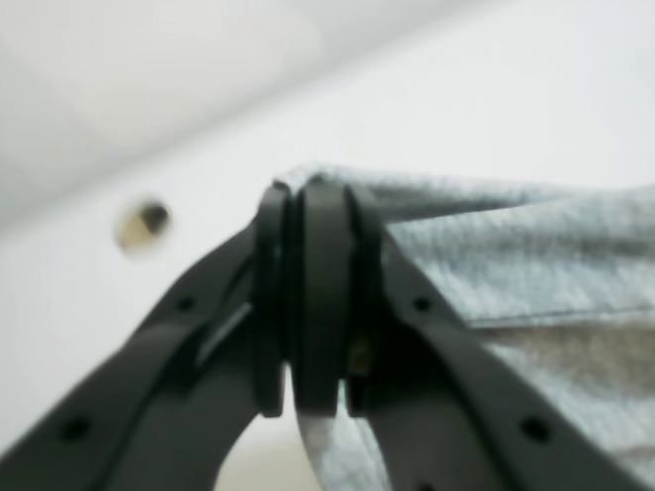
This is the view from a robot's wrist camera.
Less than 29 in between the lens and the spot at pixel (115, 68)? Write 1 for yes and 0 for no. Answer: 1
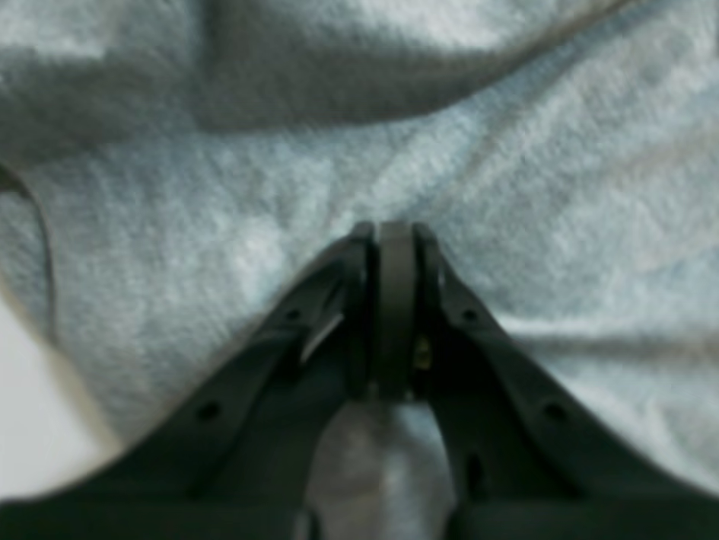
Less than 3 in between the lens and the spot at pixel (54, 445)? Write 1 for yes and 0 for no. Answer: 0
